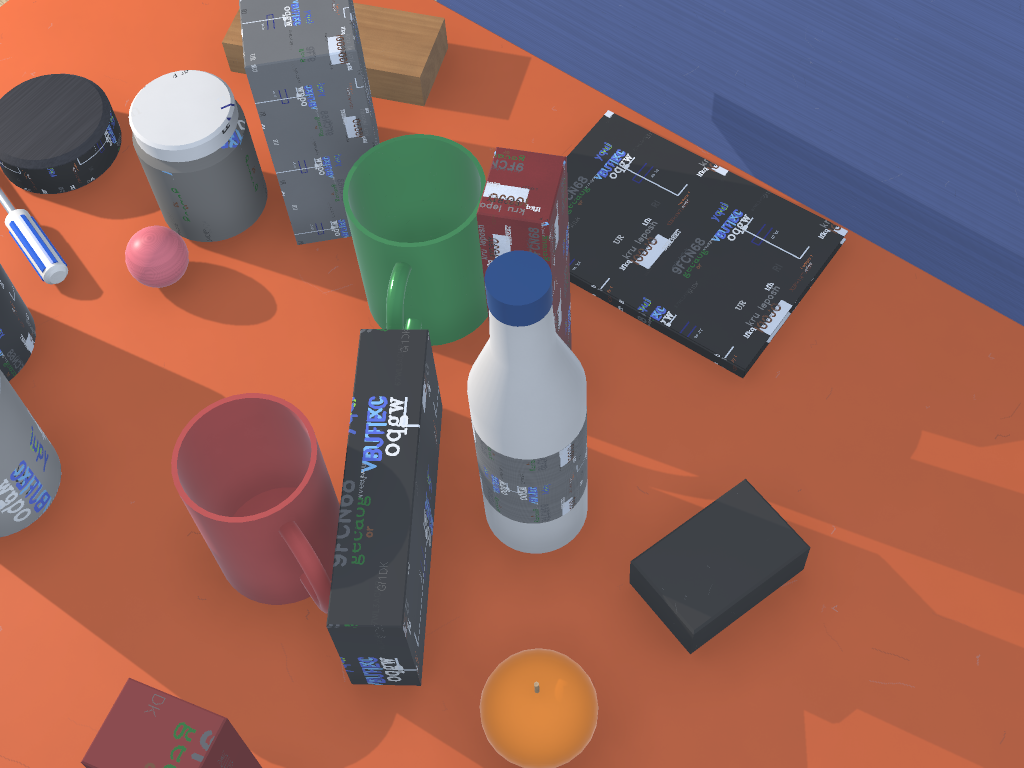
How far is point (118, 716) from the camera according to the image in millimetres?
580

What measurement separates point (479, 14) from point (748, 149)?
0.344 m

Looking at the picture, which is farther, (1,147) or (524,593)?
(1,147)

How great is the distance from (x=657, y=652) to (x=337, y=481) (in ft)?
0.704

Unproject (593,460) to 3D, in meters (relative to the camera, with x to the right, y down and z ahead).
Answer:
(0.048, 0.045, 0.840)

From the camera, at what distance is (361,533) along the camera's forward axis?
0.726 meters

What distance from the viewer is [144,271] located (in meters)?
0.893

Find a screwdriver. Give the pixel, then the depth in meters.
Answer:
[34,243], 0.923 meters

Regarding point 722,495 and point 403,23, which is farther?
point 403,23

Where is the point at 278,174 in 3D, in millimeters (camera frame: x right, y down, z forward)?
(-144, -129, 871)

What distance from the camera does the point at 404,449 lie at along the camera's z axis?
750 millimetres

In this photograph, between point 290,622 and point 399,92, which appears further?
point 399,92

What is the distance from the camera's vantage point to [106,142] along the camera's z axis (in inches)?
37.73

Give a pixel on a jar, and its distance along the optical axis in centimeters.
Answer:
[198,155], 86.5 centimeters

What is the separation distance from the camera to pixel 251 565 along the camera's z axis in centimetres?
75.6

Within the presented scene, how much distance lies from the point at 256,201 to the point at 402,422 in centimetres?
24.6

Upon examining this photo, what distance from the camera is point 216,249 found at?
935mm

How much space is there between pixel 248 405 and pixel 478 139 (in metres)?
0.307

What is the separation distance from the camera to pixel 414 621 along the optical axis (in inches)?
29.23
